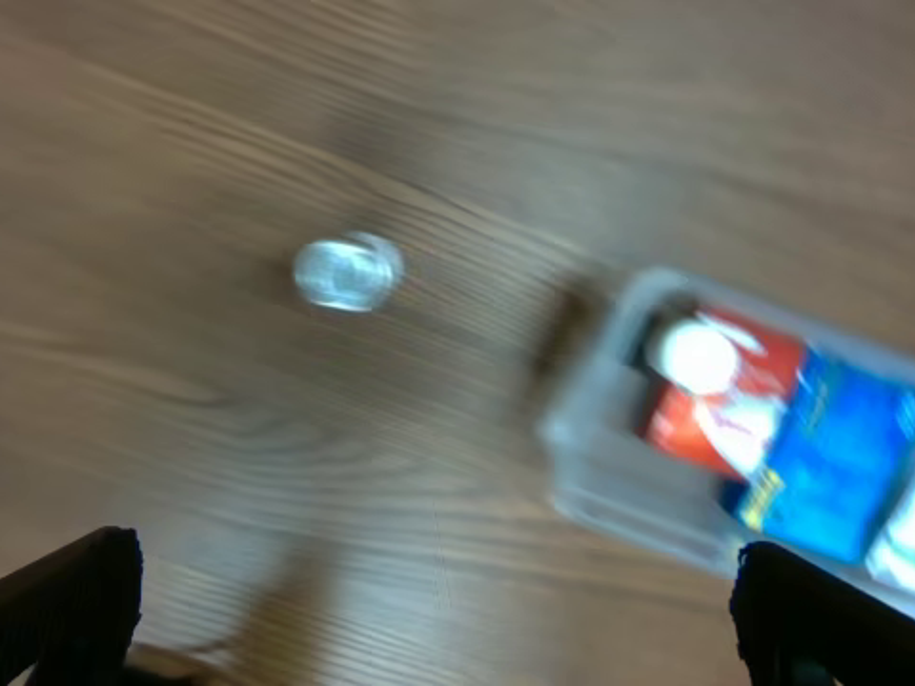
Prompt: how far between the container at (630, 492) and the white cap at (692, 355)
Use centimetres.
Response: Around 16.3 centimetres.

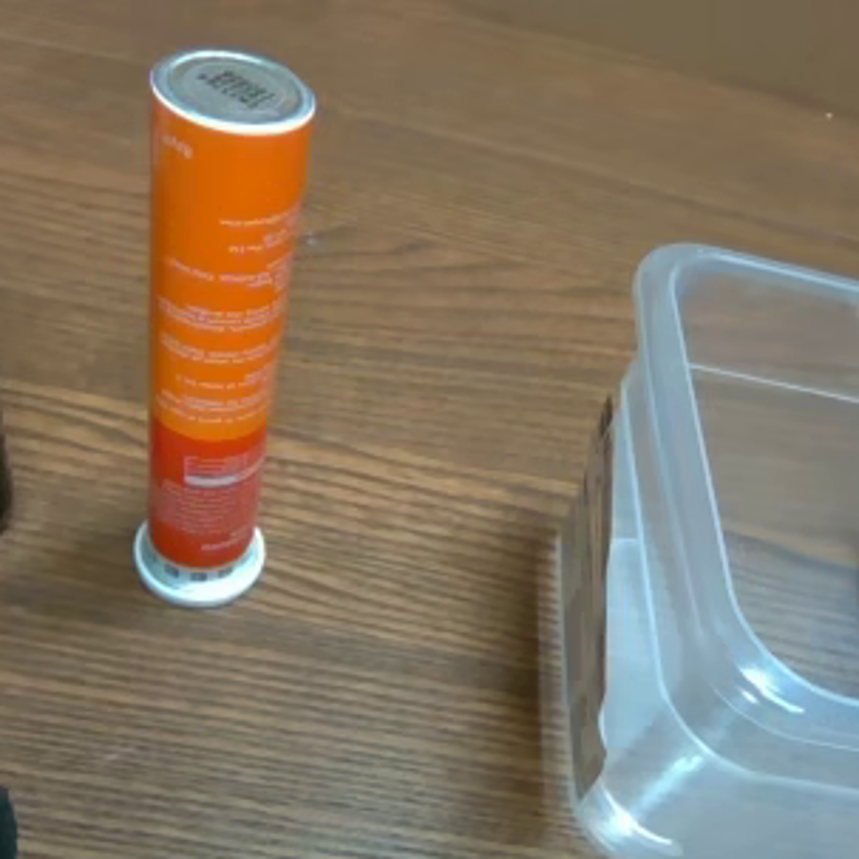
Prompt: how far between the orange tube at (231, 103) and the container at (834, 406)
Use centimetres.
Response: Around 18.3 centimetres.

